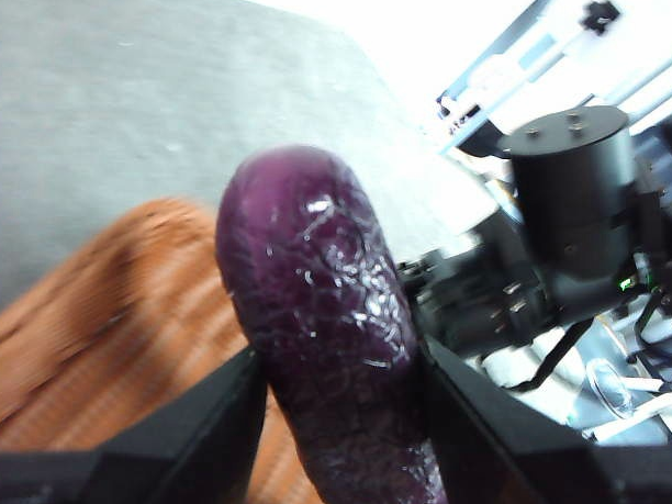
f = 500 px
(1) distance camera pixel x=433, y=478
In millimetres, please. Digits only.
Solution: 122
(2) distance camera pixel x=200, y=109
In millimetres, please. Digits only.
Solution: 569
(3) distance camera pixel x=281, y=402
In millimetres, please. Digits only.
Solution: 120
(4) distance camera pixel x=451, y=434
In millimetres, please. Digits only.
Solution: 102
(5) distance camera pixel x=517, y=265
In millimetres, please. Digits only.
Solution: 273
(6) distance camera pixel x=245, y=378
In millimetres, please. Digits only.
Solution: 107
(7) What's the depth of pixel x=458, y=32 in this frame? In millimetres, please. Digits only.
Solution: 1281
